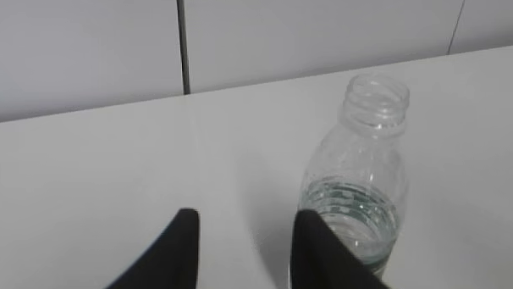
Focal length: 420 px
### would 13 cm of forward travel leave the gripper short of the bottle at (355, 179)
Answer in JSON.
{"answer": false}

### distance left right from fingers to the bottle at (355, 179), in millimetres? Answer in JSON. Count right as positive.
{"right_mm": 56}

